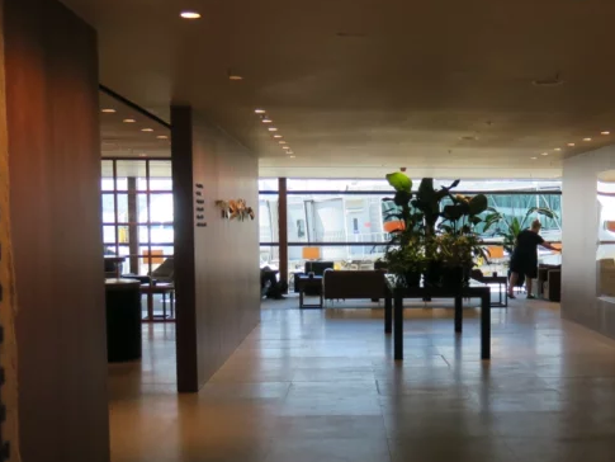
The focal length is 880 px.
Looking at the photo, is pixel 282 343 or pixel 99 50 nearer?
pixel 99 50

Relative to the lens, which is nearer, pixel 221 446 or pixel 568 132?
pixel 221 446

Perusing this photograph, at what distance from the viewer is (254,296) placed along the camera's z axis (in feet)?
45.3

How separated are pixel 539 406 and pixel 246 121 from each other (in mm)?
4469

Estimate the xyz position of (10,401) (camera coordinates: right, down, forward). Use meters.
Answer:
(-1.26, 0.74, 3.94)

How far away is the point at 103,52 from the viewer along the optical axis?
249 inches

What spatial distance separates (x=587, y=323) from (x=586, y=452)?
7.48m

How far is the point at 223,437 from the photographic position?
6719mm

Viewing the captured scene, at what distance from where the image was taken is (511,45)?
566cm

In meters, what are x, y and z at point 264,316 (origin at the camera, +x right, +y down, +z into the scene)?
(-0.73, 1.49, 15.42)

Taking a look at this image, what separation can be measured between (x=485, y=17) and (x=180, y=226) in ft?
14.5

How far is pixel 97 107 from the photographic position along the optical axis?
5572 millimetres

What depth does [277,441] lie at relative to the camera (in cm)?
654

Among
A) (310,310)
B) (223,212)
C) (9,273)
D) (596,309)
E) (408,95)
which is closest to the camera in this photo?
(9,273)

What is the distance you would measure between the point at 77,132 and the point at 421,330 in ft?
28.2

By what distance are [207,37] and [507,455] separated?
339cm

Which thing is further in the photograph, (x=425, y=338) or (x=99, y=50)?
(x=425, y=338)

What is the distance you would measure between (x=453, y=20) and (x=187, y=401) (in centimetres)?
455

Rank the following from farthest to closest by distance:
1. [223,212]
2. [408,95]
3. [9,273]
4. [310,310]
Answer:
[310,310] > [223,212] > [408,95] > [9,273]

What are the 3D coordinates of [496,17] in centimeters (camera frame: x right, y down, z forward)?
(106, -119, 496)

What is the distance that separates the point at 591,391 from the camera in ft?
26.5

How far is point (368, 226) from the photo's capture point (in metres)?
20.5

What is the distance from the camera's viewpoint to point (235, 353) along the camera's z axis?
1106cm
